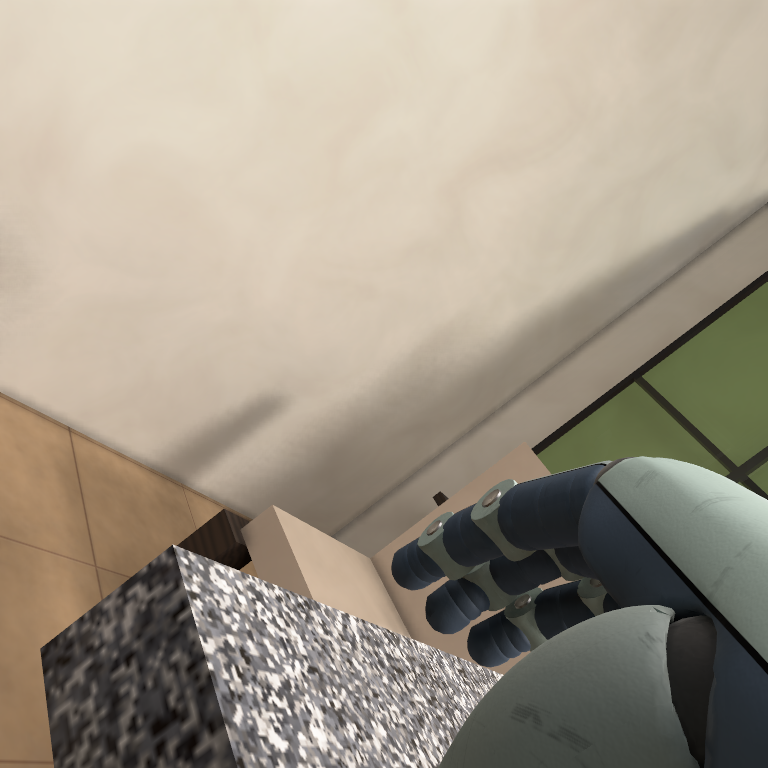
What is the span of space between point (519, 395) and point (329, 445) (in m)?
0.909

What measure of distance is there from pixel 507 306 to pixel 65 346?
1.541 meters

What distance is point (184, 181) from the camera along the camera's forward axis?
168.0 centimetres

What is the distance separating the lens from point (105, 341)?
74.09 inches

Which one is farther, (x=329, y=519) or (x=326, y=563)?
(x=329, y=519)

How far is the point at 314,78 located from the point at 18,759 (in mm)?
1564

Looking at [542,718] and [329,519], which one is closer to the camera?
[542,718]

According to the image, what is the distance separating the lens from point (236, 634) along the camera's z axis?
219mm

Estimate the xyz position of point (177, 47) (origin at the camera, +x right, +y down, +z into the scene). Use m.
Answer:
(-0.456, -0.742, 1.474)

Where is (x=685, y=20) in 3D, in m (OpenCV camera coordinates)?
(0.920, -1.109, 2.039)

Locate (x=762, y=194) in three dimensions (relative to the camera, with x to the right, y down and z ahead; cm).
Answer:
(159.3, -79.8, 281.3)

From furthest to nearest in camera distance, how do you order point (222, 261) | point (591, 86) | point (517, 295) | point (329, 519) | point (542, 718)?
point (329, 519), point (517, 295), point (591, 86), point (222, 261), point (542, 718)

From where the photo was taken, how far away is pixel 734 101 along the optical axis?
2.367 meters

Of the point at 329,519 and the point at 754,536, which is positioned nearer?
the point at 754,536

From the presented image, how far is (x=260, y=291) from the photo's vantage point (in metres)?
2.004

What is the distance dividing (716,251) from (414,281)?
58.13 inches

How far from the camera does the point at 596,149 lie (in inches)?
87.66

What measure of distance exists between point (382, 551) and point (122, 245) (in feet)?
3.636

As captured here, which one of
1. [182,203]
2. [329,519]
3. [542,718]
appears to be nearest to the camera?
[542,718]

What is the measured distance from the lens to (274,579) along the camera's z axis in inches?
58.63

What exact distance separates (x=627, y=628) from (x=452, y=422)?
2.851 meters

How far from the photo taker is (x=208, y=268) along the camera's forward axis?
1.874 metres

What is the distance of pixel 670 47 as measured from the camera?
2082 millimetres
